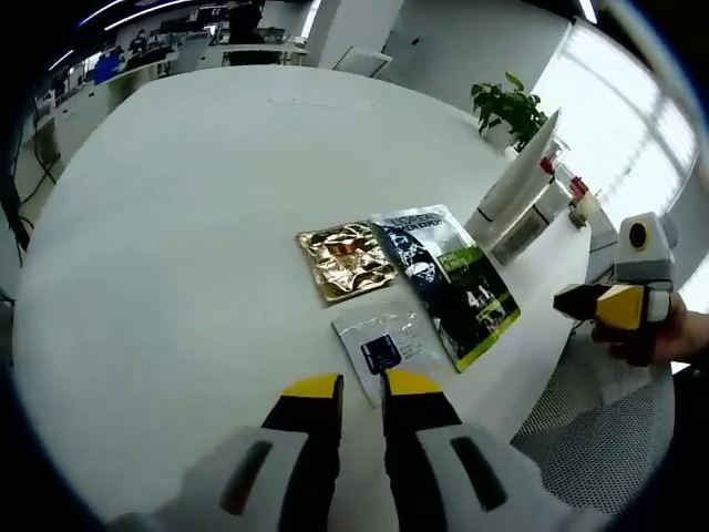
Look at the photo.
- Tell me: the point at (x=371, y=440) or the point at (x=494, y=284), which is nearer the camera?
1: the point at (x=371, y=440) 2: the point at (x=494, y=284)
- 1
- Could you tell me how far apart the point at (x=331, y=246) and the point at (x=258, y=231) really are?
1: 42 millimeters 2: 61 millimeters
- 2
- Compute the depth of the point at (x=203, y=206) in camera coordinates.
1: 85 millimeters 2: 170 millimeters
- 2
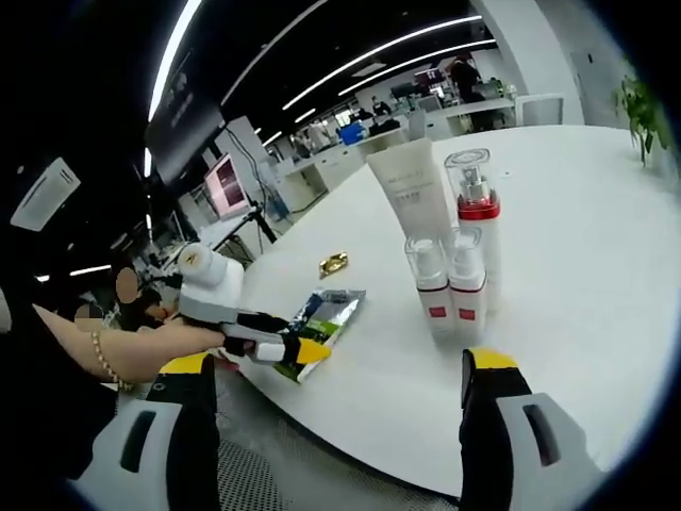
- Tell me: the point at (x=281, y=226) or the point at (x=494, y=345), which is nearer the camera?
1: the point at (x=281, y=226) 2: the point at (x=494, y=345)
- 2
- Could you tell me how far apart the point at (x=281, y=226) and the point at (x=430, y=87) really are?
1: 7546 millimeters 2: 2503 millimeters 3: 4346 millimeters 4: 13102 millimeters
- 3
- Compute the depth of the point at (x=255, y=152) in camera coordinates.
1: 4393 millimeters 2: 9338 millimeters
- 1
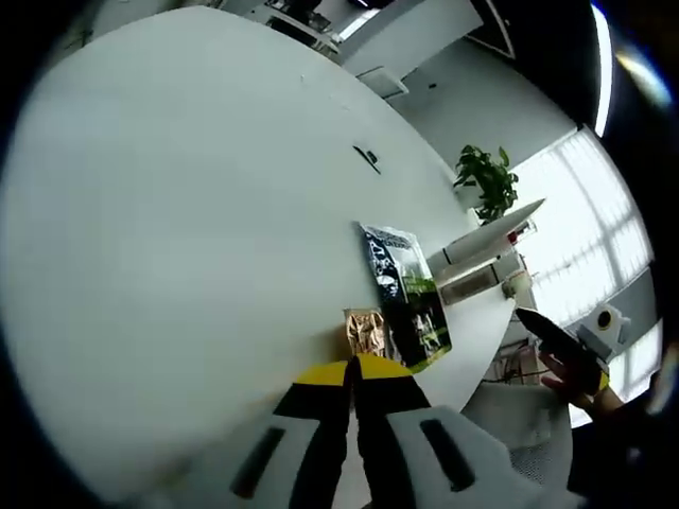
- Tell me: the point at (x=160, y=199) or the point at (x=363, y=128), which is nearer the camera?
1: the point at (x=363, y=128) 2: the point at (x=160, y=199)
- 2
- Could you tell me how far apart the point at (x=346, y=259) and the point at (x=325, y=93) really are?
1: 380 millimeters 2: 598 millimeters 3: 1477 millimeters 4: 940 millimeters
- 1
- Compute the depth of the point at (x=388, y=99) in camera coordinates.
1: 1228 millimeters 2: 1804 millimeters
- 1
